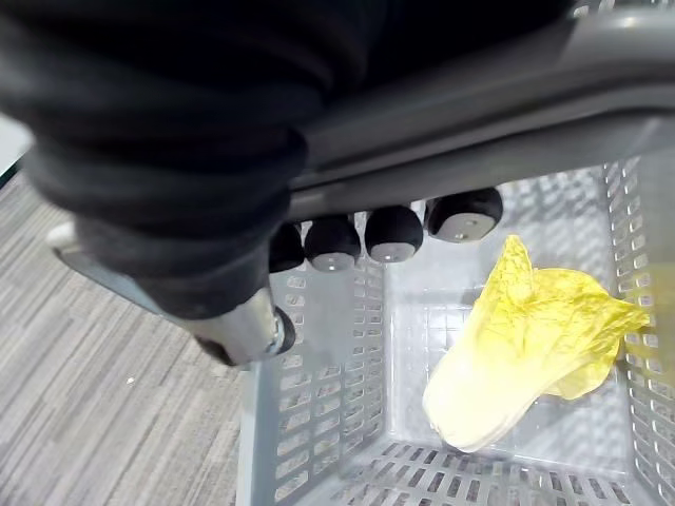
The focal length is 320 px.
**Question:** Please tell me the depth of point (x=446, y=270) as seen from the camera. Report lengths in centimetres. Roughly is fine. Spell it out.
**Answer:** Thirty-two centimetres

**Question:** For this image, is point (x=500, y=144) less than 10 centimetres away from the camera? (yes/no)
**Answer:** Yes

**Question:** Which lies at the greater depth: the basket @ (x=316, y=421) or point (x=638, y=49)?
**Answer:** The basket @ (x=316, y=421)

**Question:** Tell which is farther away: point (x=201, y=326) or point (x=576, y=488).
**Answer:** Point (x=576, y=488)

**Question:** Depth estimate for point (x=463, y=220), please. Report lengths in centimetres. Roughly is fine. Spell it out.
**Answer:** Nine centimetres

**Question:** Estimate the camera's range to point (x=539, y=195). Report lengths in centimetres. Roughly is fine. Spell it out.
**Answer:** Thirty centimetres

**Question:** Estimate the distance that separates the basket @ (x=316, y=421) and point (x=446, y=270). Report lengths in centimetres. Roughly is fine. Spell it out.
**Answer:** Nineteen centimetres

